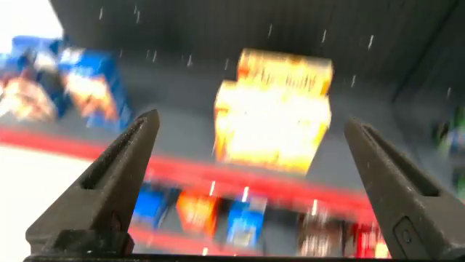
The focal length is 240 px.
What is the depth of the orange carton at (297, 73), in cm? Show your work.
True span: about 17.4 cm
Endpoints: (238, 65), (331, 78)
Apparent span = sqrt((331 - 238)^2 + (78 - 65)^2) = 94 px
Depth = focal length * true span / apparent span = 240 * 17.4 / 94 = 44.4 cm
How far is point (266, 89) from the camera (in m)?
0.47
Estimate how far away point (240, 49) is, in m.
0.58
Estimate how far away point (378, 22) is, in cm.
48.6
